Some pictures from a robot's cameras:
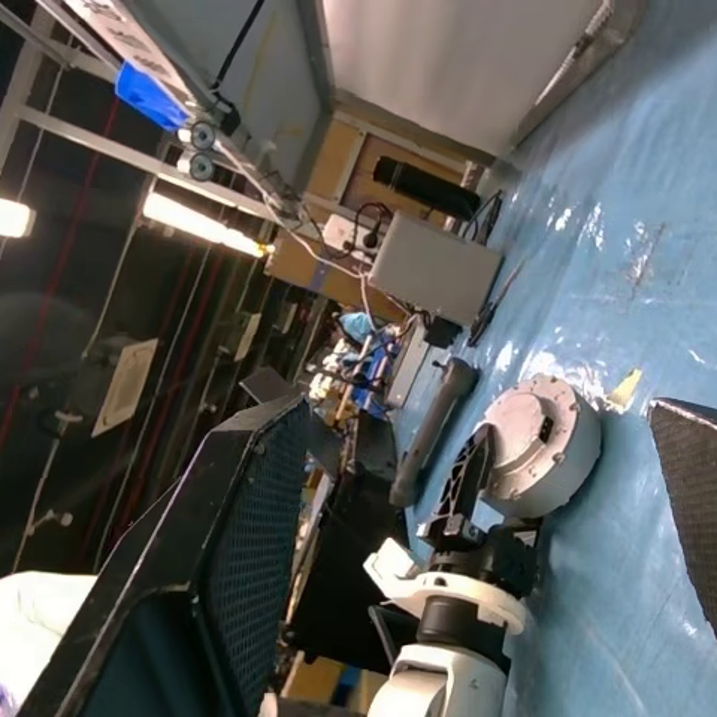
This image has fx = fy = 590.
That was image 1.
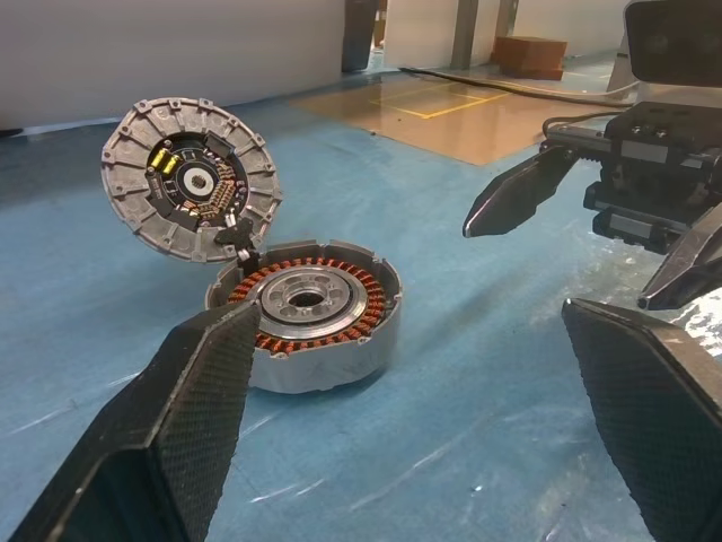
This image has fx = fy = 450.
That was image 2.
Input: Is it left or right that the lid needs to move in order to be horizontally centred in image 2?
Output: right
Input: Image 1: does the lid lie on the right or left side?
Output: right
